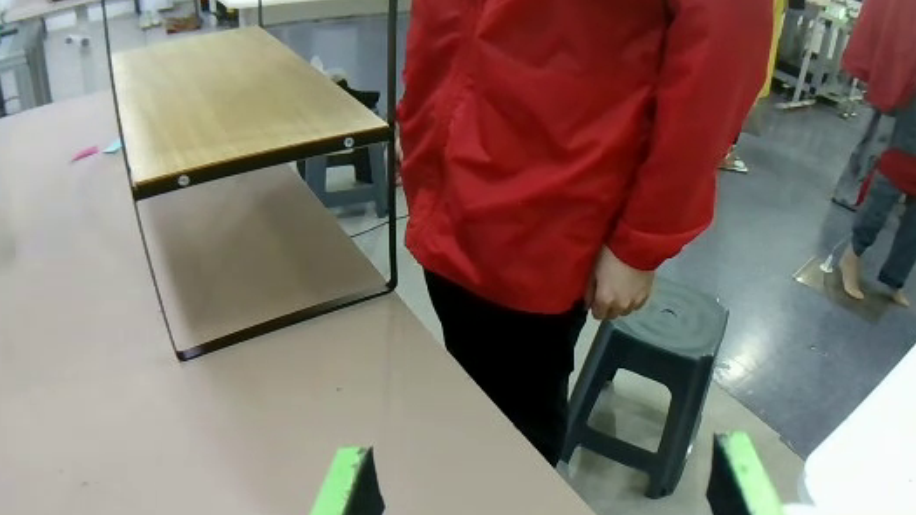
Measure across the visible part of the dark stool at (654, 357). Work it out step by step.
True size ≈ 42.4 cm
Opposite edges: (617, 460), (681, 285)
Apparent size = sqrt((681 - 617)^2 + (460 - 285)^2) = 186 px
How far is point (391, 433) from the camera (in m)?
0.437
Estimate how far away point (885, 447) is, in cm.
47.1
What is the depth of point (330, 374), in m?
0.478
